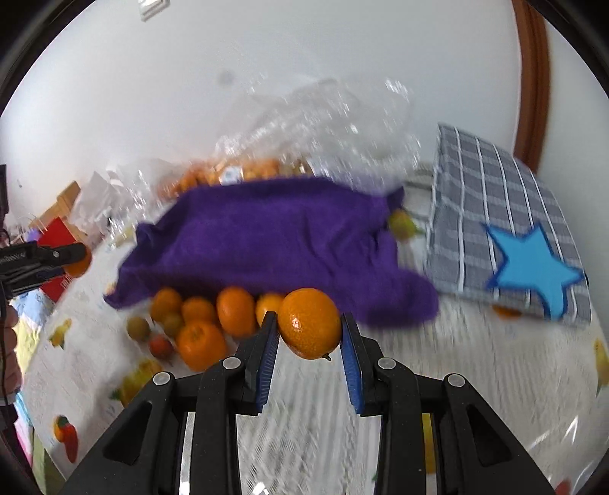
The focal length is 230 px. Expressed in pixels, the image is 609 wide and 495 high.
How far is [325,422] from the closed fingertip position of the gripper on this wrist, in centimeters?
7.8

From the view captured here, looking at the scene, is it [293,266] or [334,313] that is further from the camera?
[293,266]

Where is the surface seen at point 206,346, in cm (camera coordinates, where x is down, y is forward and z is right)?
(6.7, 15.8, -7.8)

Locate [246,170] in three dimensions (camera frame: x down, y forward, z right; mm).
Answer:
(-168, 410, -118)

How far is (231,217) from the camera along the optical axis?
34.3 cm

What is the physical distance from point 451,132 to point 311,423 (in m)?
0.447

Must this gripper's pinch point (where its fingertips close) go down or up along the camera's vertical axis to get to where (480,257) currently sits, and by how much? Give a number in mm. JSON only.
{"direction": "up", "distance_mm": 38}

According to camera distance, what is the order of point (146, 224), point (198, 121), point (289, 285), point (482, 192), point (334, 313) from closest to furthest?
point (334, 313)
point (289, 285)
point (482, 192)
point (146, 224)
point (198, 121)

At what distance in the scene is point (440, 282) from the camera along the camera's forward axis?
0.612ft

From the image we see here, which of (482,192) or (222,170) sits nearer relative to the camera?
(482,192)

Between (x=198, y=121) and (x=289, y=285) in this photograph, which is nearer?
(x=289, y=285)

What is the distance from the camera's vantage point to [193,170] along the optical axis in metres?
0.461

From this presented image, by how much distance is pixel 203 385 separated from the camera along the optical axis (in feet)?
0.200

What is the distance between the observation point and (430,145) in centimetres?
41.4

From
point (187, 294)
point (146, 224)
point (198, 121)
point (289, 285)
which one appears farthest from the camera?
point (198, 121)

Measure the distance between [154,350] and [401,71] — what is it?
0.568 metres

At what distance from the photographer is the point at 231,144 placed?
0.436 metres

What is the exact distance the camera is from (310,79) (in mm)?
359

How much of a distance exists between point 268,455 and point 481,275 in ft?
0.764

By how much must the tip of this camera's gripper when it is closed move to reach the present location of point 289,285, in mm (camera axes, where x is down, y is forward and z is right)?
(-15, 61, -17)

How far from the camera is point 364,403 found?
6.2cm

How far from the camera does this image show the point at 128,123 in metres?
0.436

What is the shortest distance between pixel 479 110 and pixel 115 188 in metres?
0.947

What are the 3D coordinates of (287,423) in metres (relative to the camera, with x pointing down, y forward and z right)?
(0.116, 0.136, -0.015)

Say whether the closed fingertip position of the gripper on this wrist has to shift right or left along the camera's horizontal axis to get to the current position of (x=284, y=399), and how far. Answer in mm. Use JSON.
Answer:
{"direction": "left", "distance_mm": 19}

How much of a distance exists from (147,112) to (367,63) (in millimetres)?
547

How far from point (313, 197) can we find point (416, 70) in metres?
0.341
